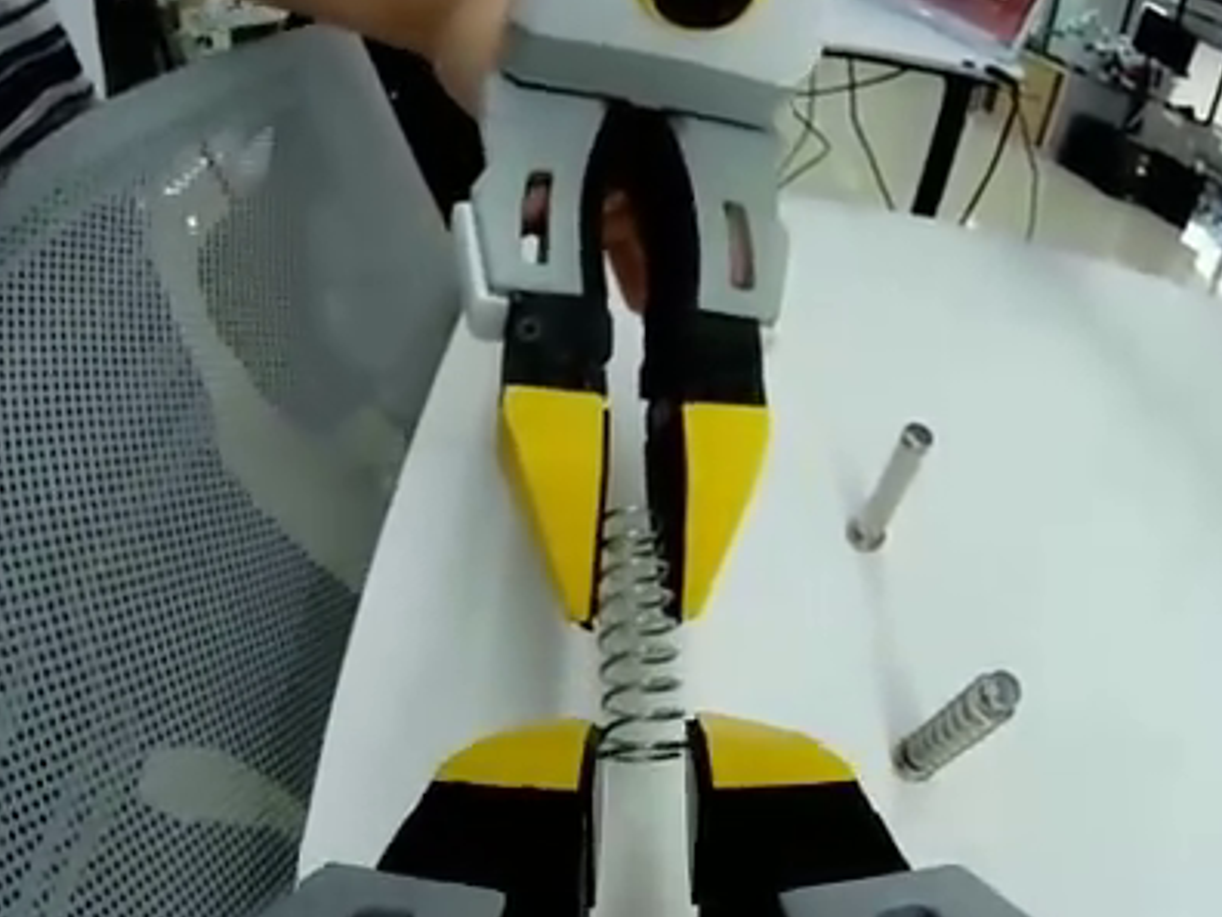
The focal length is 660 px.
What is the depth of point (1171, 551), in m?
0.252
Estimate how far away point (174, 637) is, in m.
0.172
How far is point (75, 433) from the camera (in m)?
0.153
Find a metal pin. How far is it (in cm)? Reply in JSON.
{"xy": [982, 708], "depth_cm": 14.6}
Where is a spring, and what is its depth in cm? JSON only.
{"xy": [634, 603], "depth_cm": 13.0}
